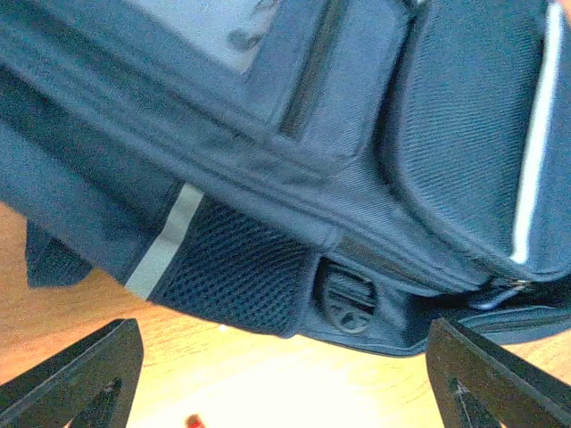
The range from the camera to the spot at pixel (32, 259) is 18.6 centimeters.
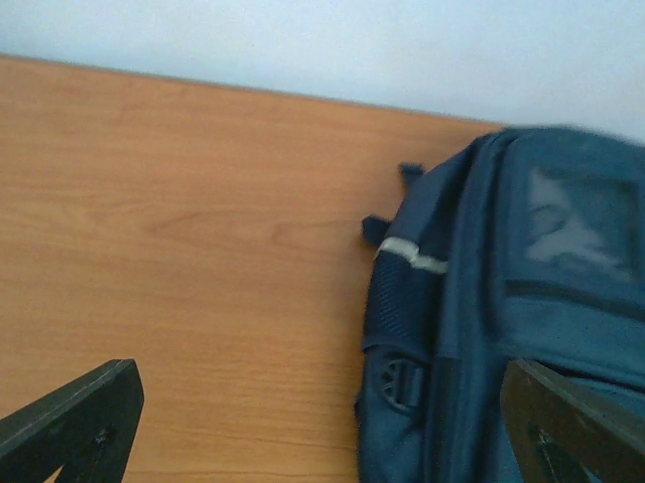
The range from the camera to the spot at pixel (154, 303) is 31.0 centimeters.
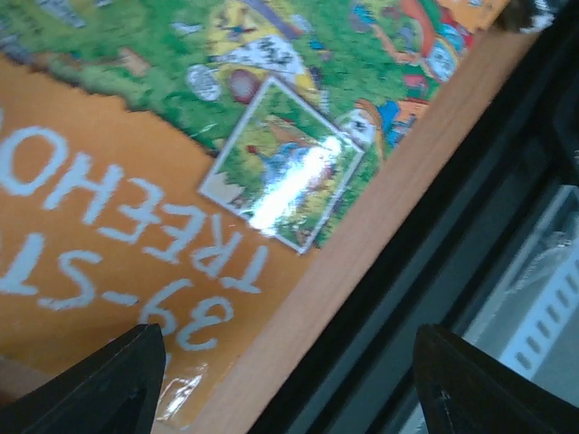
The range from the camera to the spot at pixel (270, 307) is 11.7 centimeters.
